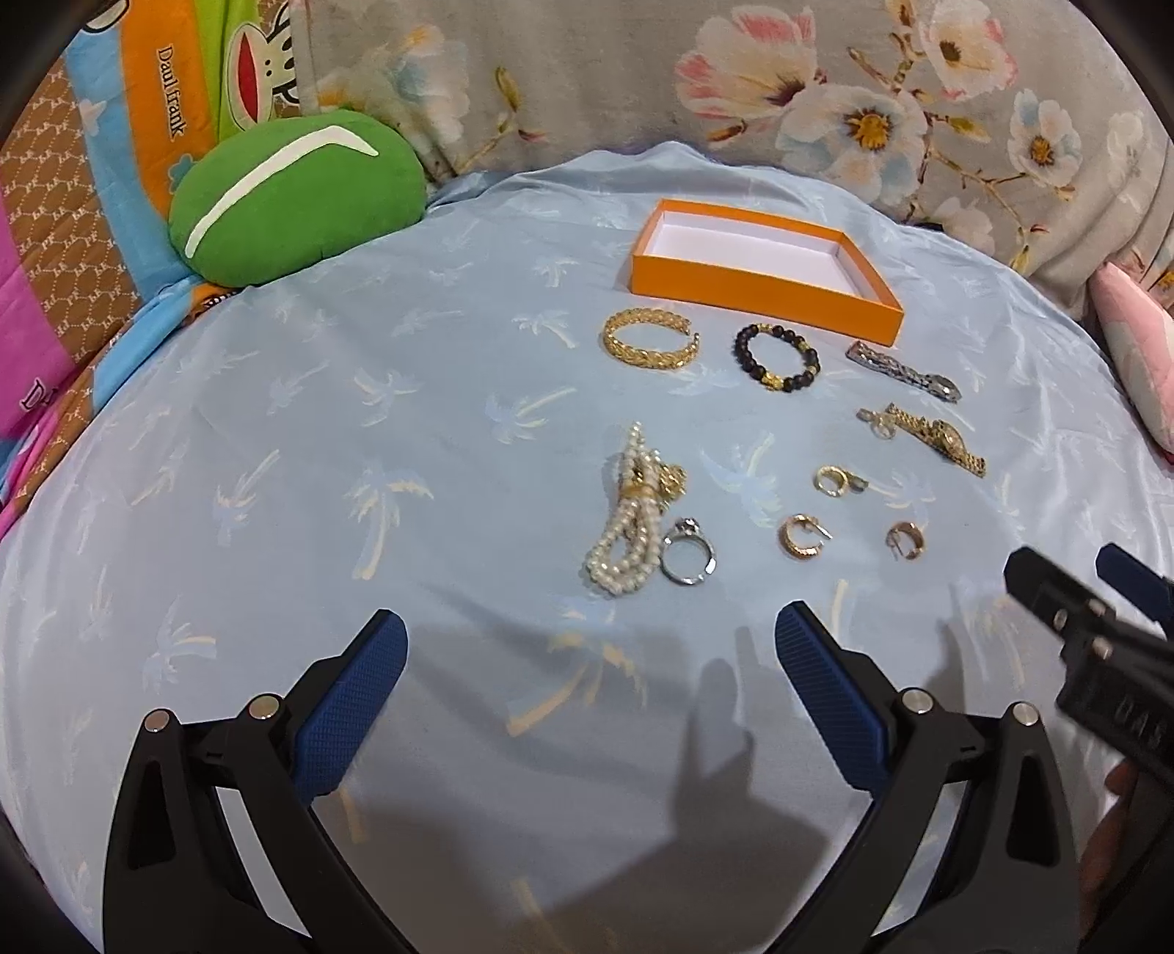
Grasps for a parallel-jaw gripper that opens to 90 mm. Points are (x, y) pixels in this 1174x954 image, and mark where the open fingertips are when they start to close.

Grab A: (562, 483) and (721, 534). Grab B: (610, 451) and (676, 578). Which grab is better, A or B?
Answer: A

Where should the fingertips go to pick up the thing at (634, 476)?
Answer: [[590, 492], [696, 514]]

